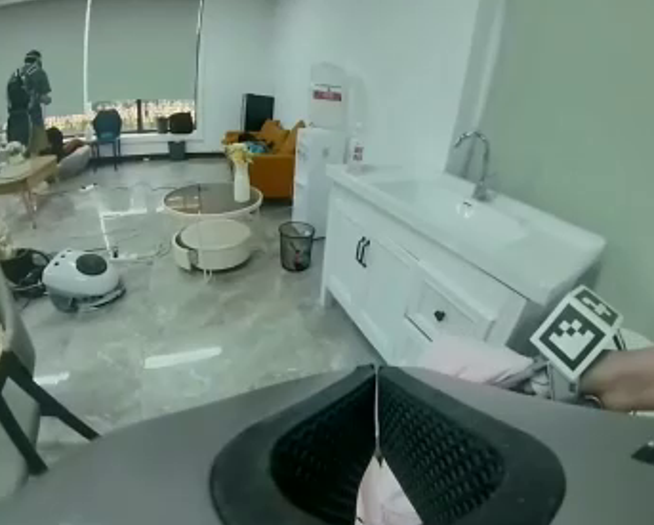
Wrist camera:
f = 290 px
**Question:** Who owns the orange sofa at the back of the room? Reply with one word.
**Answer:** Unknown

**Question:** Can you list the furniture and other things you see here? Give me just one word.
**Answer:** Sofa

**Question:** Checking: how far is the spot at pixel (x=174, y=180) from my camera right now?
**Answer:** 3493 mm

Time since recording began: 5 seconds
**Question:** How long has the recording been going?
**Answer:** 5 seconds

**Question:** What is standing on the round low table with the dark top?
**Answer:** A white vase with flowers

